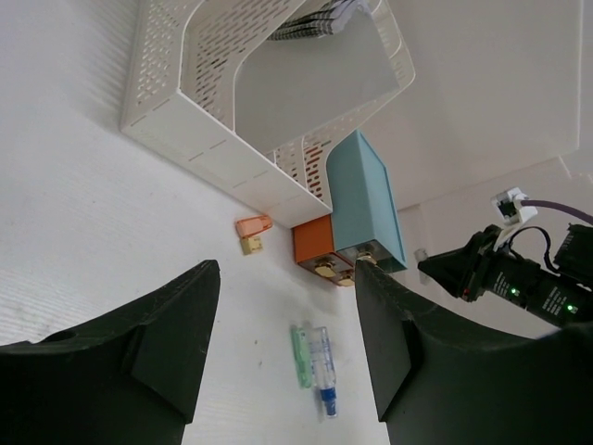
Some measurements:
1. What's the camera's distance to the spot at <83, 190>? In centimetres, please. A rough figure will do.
Estimated at 32 centimetres.
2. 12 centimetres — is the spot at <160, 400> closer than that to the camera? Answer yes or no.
yes
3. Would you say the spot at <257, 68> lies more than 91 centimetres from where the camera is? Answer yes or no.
no
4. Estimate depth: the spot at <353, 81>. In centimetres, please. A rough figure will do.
Estimated at 43 centimetres.
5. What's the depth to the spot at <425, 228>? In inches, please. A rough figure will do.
Depth: 41 inches.
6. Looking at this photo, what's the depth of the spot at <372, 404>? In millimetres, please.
The spot at <372, 404> sits about 707 millimetres away.
